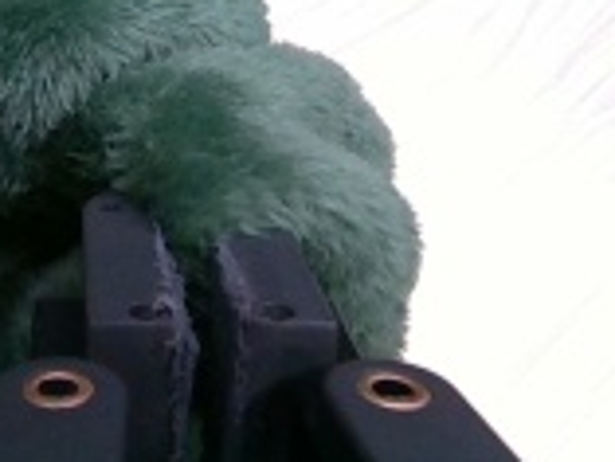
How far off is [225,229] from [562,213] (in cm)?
39.6

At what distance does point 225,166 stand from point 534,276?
0.359 metres

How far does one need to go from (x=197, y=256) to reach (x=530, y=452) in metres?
0.319

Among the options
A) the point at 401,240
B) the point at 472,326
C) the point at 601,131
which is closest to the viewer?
the point at 401,240

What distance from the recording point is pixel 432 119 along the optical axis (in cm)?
48.6

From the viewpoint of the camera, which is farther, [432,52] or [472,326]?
[432,52]

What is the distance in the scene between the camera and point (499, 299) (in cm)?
42.7

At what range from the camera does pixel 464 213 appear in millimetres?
452

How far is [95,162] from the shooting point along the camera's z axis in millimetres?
117

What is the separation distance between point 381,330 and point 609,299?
1.170 ft

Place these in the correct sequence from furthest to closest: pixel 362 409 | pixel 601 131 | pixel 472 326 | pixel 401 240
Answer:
pixel 601 131 → pixel 472 326 → pixel 401 240 → pixel 362 409

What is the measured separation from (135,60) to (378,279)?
4.8 cm

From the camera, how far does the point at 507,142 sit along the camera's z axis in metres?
0.490

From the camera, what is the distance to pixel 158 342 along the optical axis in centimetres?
7.8

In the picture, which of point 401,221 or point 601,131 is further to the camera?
point 601,131

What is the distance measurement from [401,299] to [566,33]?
0.483 meters

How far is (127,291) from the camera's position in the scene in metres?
0.082

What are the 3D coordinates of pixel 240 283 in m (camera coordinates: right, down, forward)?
(-0.007, 0.005, 0.086)

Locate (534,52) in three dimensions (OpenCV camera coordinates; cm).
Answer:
(12.8, -10.5, 54.0)

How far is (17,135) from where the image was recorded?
0.120 m

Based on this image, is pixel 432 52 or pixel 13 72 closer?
pixel 13 72

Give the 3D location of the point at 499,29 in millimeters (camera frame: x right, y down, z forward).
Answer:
(110, -121, 545)

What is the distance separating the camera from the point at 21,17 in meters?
0.131
